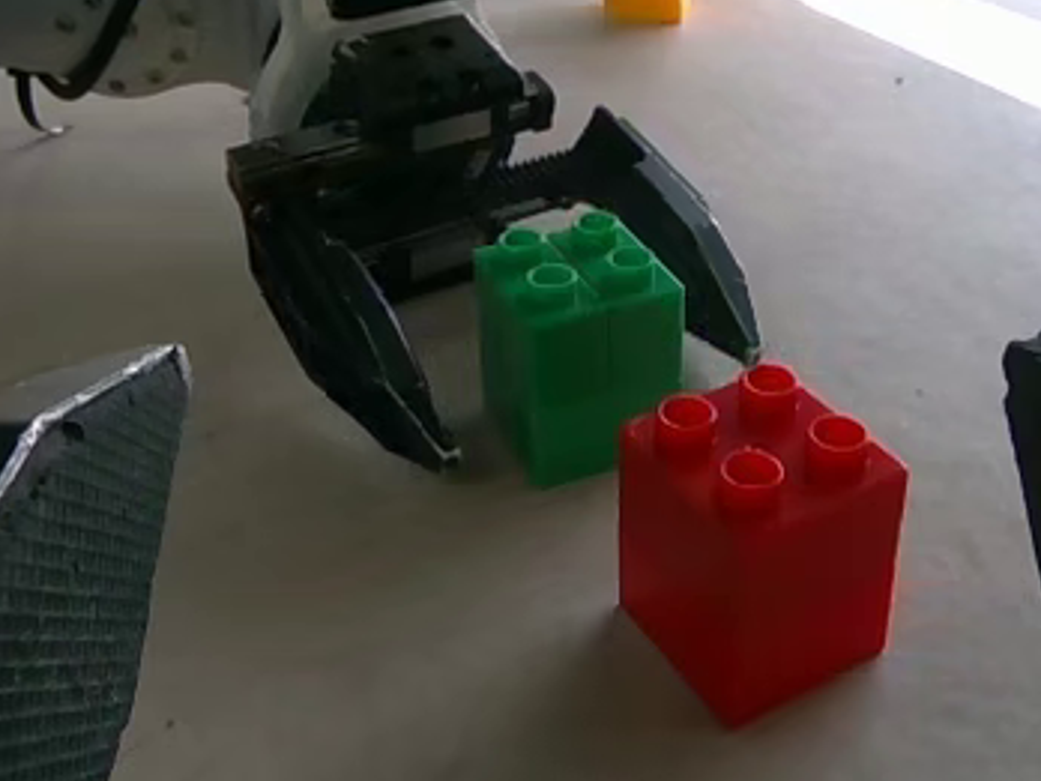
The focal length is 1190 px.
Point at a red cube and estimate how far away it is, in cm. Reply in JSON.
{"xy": [761, 498], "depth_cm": 15.8}
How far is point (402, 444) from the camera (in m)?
0.226
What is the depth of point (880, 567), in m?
0.171
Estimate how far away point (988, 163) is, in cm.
32.1
